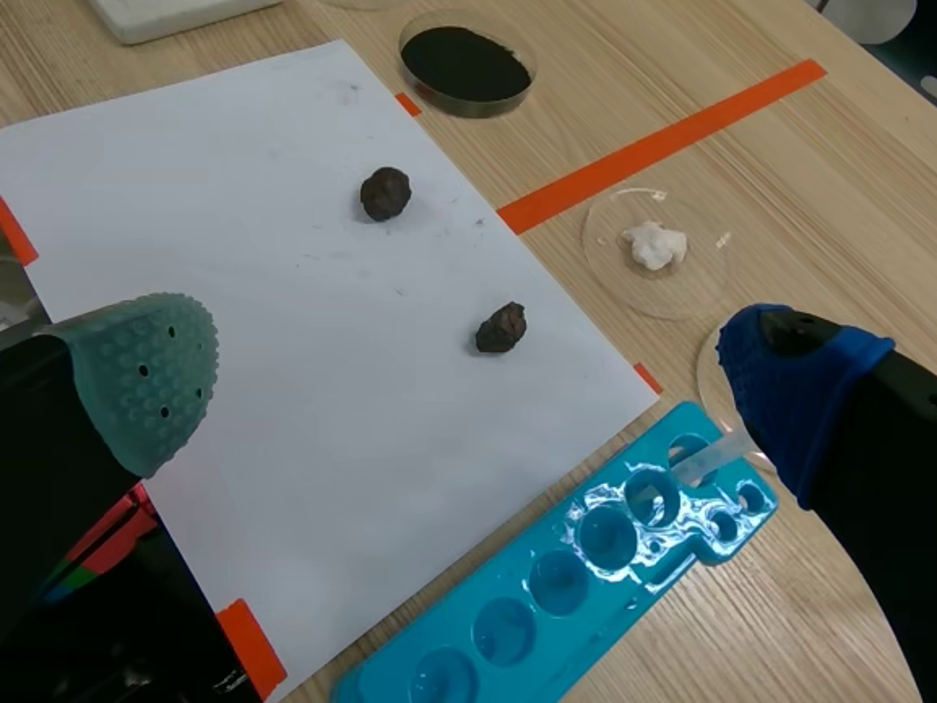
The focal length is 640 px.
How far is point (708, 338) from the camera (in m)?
0.348
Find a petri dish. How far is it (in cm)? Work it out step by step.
Position in the image: (679, 289)
Endpoints: (587, 218), (725, 287)
Span in pixels = √((725 - 587)² + (287 - 218)²) = 154 px
True span ≈ 8.9 cm
Distance = focal length × true span / span in pixels = 640 × 8.9 / 154 = 37.0 cm
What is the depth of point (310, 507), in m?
0.261
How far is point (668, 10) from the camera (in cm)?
49.7
